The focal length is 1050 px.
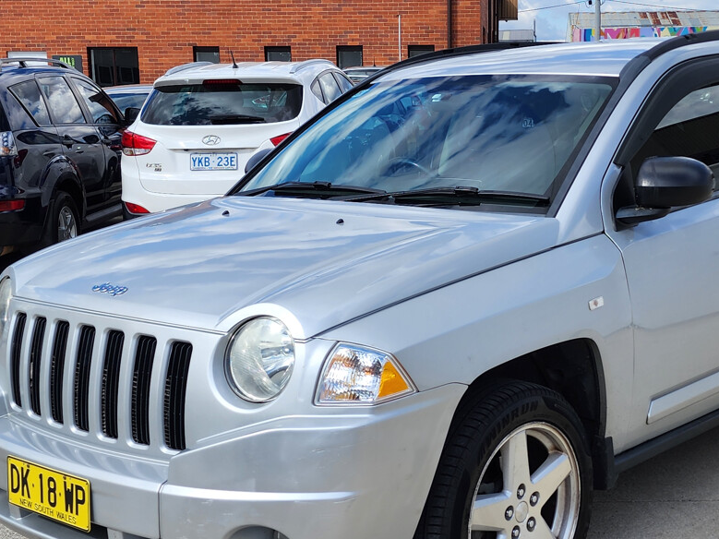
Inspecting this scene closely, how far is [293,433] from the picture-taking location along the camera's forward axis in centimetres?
267

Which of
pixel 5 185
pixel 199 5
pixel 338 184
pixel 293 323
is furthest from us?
pixel 199 5

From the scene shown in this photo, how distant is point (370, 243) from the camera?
3228 millimetres

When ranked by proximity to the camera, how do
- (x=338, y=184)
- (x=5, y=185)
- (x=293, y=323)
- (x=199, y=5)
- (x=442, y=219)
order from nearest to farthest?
(x=293, y=323)
(x=442, y=219)
(x=338, y=184)
(x=5, y=185)
(x=199, y=5)

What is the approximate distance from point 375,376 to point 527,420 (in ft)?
1.97

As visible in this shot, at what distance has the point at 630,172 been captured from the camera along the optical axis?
11.8ft

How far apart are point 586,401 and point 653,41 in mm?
1541

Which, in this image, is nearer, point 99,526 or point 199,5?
point 99,526

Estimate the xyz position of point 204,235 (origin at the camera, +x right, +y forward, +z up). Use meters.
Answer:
(-0.52, 3.57, 0.11)

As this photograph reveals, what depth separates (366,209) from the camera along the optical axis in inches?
145

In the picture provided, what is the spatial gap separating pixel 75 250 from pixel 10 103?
5.99 metres

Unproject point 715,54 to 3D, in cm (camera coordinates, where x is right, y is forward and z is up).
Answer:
(141, 410, 85)

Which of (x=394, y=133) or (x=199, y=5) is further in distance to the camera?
(x=199, y=5)

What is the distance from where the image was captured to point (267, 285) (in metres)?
2.93

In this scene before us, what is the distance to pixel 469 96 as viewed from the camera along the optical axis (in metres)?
4.08

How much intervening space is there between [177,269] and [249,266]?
230mm

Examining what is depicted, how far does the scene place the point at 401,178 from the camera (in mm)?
3924

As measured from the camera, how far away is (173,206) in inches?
347

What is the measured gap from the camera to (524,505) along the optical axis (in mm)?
3129

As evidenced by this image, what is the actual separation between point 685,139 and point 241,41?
74.0 feet

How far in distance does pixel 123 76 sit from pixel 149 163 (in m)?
18.1

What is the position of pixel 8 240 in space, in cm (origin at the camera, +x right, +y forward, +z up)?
(-290, 902, 24)

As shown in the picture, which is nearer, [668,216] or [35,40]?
[668,216]
